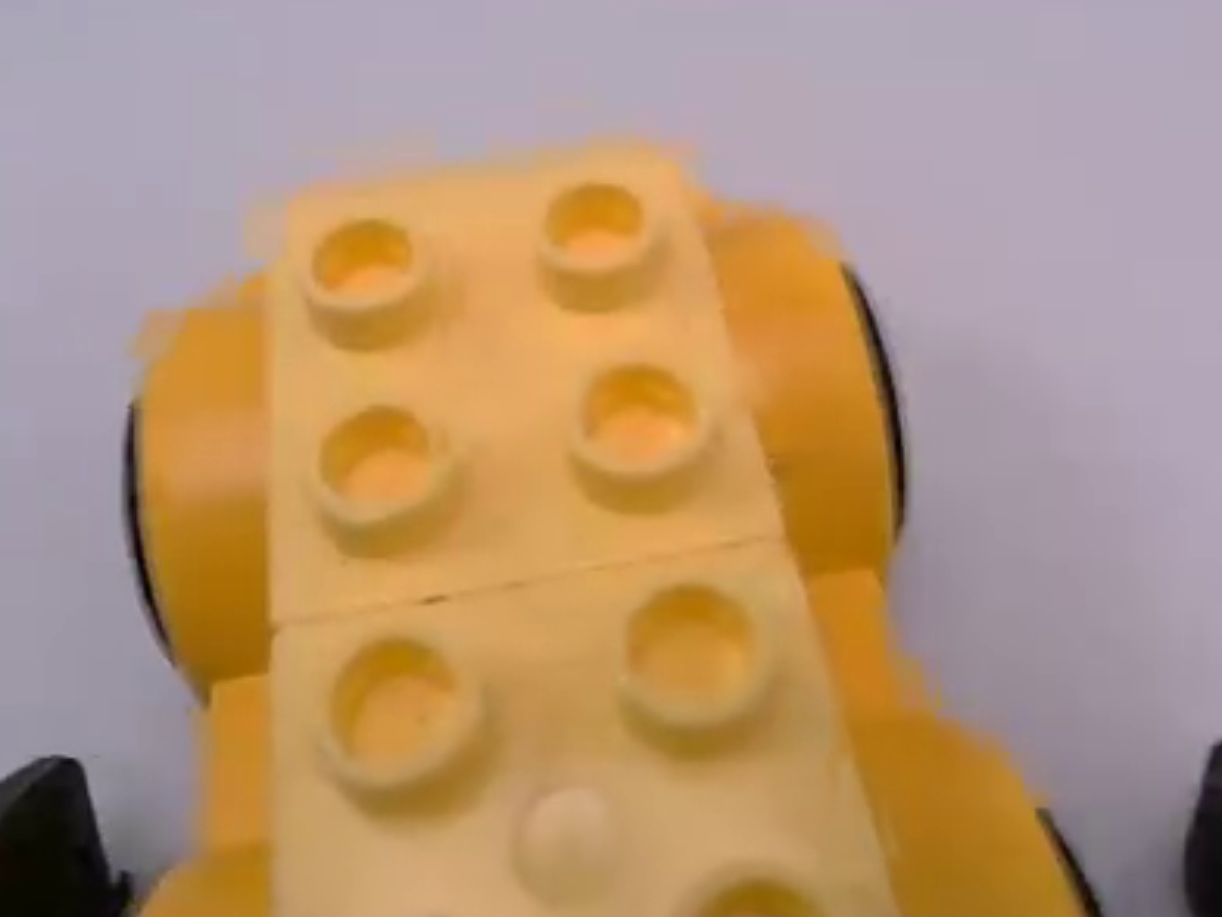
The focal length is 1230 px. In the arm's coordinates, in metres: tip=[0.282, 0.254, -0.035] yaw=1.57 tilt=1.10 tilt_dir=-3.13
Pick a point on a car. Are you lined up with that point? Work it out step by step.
Car: pixel (531, 640)
Going straight down, the gripper lands at: (648, 821)
Gap right in the picture ~ -0.006 m
Gap up in the picture ~ 0.001 m
Picture right, in the arm's axes = (cos(yaw), sin(yaw)) = (cos(1.57), sin(1.57)) = (0.001, 1.000)
Picture up, in the arm's axes = (-sin(yaw), cos(yaw)) = (-1.000, 0.001)
Move = gap right * picture right + gap up * picture up = -0.006 * (0.001, 1.000) + 0.001 * (-1.000, 0.001) = (-0.001, -0.006) m
New position = tip + move = (0.282, 0.254) + (-0.001, -0.006) = (0.281, 0.248) m
Distance to move = sqrt((-0.001)**2 + (-0.006)**2) = 0.006 m
Lined up (within 0.02 m)? 0.006 < 0.02, so yes
